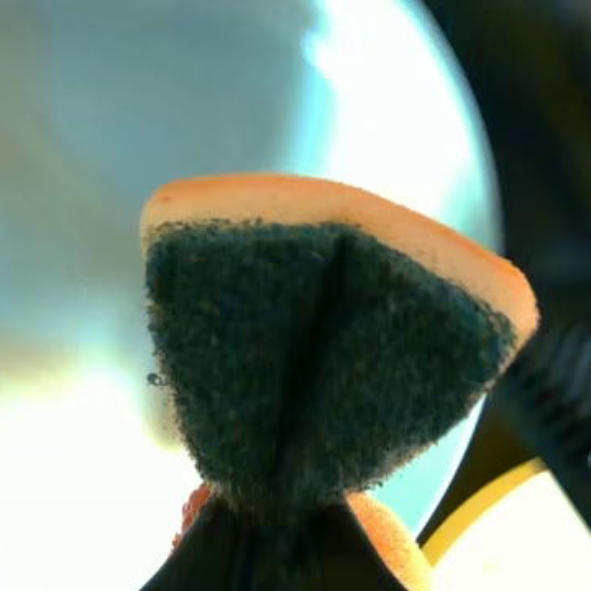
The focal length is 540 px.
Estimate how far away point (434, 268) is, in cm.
6.5
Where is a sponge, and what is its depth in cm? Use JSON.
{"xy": [343, 320], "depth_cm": 6.8}
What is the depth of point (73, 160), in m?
0.119
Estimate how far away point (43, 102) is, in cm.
11.4
